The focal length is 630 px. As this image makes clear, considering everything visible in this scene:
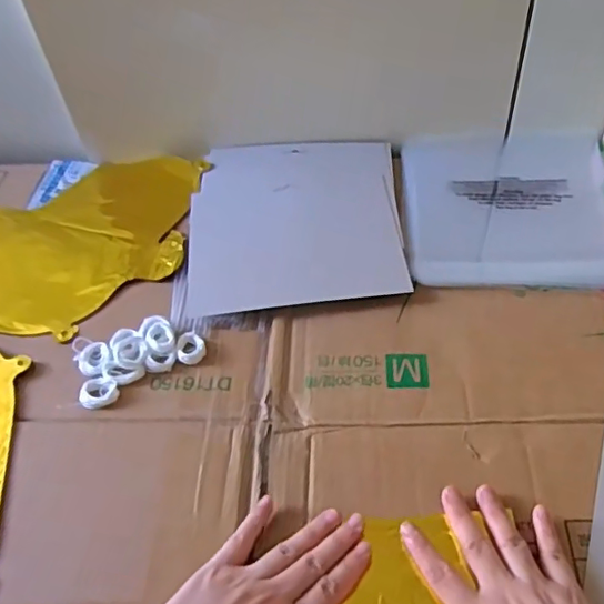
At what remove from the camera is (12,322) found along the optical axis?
569 mm

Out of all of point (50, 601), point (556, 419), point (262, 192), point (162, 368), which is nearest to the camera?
point (50, 601)

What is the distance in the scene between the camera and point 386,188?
0.64m

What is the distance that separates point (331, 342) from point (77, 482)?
0.711 ft

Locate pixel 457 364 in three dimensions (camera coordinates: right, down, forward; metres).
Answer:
(0.127, 0.051, 0.501)

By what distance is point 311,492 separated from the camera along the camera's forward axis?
17.41 inches

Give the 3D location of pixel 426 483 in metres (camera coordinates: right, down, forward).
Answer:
(0.089, 0.129, 0.438)

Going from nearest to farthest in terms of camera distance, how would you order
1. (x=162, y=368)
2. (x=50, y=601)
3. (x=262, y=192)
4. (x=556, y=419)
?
(x=50, y=601) < (x=556, y=419) < (x=162, y=368) < (x=262, y=192)

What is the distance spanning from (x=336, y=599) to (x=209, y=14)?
575 millimetres

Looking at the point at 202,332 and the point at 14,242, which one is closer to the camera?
the point at 202,332

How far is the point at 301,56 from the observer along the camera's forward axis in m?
0.70

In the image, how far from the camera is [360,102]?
710 millimetres

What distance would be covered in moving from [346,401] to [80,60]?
43.9cm

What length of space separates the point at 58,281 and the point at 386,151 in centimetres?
35.5

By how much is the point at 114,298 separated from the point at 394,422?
274mm

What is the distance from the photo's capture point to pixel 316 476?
17.66 inches

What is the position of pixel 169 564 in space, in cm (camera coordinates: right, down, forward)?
(-8.5, 17.2, 41.7)

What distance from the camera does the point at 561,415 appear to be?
46.0 cm

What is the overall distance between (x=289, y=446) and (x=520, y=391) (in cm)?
18.3

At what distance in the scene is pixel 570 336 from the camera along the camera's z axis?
0.51 metres

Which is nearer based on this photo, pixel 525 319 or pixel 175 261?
pixel 525 319

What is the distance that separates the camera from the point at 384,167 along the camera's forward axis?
2.169ft
